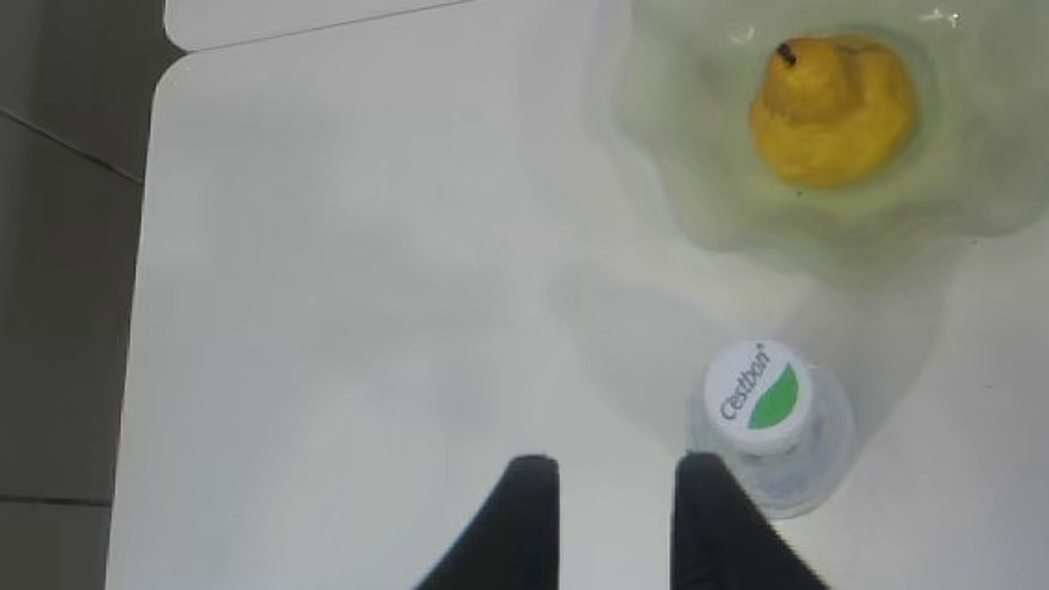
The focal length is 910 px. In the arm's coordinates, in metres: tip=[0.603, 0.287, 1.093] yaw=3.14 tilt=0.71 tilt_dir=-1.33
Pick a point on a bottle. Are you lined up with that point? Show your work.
Bottle: at (770, 412)
Spot straight below the gripper: (746, 567)
Error right in the image ≈ 0.019 m
Error up in the image ≈ 0.038 m
Image right, in the arm's axes = (cos(yaw), sin(yaw)) = (cos(3.14), sin(3.14)) = (-1.000, 0.002)
Image up, in the arm's axes = (-sin(yaw), cos(yaw)) = (-0.002, -1.000)
Move = error right * image right + error up * image up = 0.019 * (-1.000, 0.002) + 0.038 * (-0.002, -1.000) = (-0.019, -0.038) m
Goal = tip + move = (0.603, 0.287) + (-0.019, -0.038) = (0.584, 0.249) m
Distance to move = sqrt((-0.019)^2 + (-0.038)^2) = 0.042 m
Lined up (within 0.02 m)? 0.042 >= 0.02, so no
